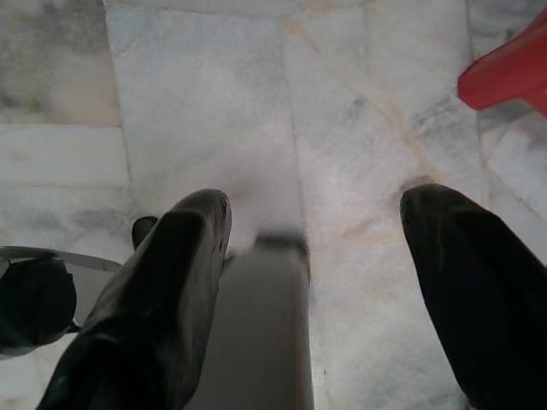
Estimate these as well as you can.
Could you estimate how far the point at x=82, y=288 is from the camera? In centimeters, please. 38.6 cm
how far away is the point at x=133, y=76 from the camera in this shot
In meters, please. 0.654 m
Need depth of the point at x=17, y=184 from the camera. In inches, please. 27.2 in
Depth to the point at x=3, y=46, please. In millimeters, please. 673 mm
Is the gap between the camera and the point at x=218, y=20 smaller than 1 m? Yes
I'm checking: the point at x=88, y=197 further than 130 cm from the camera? No
